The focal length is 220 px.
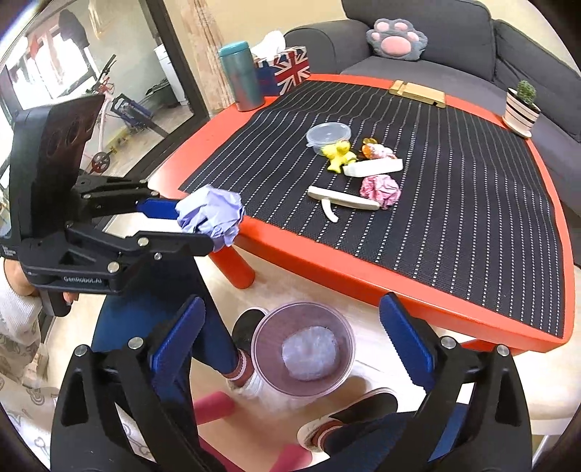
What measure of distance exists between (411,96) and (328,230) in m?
0.38

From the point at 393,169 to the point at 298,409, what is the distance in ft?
2.02

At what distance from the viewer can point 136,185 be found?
0.16m

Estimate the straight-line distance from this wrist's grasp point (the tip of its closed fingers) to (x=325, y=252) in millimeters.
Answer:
85

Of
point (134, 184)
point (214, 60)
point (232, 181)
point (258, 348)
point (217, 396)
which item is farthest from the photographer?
point (214, 60)

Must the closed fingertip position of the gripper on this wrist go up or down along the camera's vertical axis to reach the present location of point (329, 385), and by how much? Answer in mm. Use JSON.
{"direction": "down", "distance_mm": 261}

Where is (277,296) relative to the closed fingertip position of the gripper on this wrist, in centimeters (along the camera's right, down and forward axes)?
(-4.3, 15.6, 55.7)

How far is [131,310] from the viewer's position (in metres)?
0.20

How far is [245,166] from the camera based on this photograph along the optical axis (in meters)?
0.30

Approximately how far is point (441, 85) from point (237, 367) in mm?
990

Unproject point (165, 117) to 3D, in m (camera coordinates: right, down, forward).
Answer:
(-1.378, -1.296, 1.924)

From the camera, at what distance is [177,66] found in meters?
1.07

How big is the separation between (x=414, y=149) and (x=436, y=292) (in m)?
0.20

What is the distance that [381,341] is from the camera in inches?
21.61

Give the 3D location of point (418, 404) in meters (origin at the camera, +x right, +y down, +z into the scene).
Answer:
(0.356, 0.469, 0.409)

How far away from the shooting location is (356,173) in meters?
0.21

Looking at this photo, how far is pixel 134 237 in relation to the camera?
0.11 m

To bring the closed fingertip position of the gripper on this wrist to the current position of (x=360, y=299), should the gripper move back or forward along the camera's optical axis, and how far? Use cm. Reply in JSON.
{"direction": "forward", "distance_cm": 7.8}

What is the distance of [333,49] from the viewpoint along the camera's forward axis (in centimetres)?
54.7

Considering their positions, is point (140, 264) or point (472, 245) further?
point (472, 245)

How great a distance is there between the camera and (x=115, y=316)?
18.6 cm

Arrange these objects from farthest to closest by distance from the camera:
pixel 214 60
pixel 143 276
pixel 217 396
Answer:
1. pixel 214 60
2. pixel 217 396
3. pixel 143 276

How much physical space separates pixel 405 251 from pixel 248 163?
236 mm

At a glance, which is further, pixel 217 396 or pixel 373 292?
pixel 217 396

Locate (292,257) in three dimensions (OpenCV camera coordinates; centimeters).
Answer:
(0.2, 2.2, 21.6)

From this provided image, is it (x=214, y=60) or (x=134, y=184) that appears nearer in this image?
(x=134, y=184)

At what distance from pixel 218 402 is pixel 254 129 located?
0.67m
